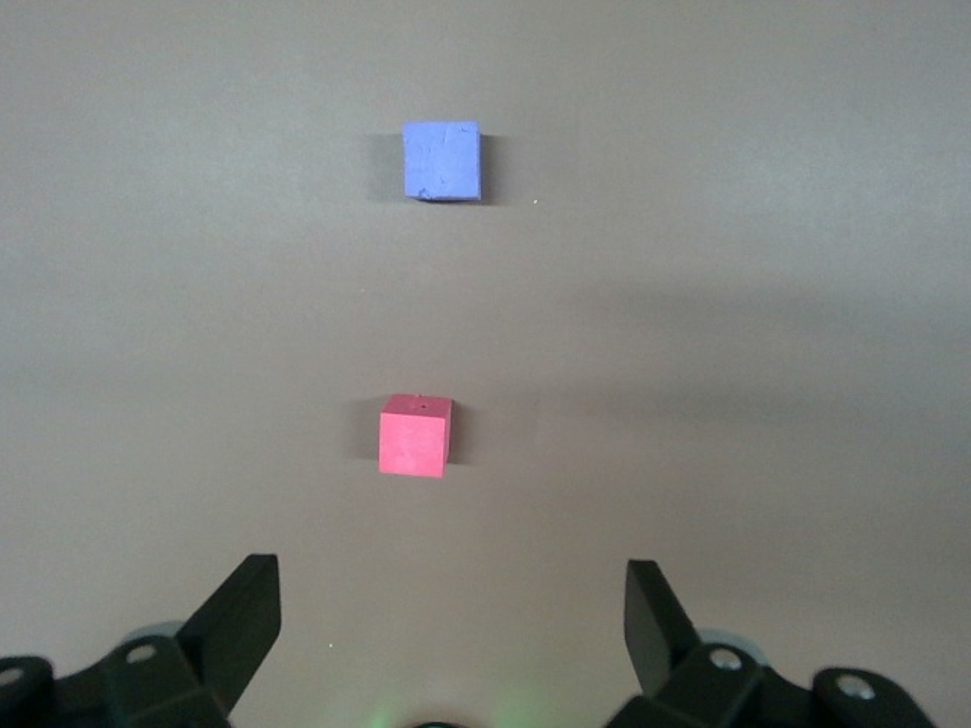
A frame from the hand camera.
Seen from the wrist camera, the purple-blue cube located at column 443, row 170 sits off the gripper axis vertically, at twenty centimetres up.
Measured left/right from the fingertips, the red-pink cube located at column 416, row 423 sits six centimetres left.
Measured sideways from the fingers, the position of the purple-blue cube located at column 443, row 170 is three centimetres left.
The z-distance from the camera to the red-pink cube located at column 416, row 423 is fifty-four centimetres.
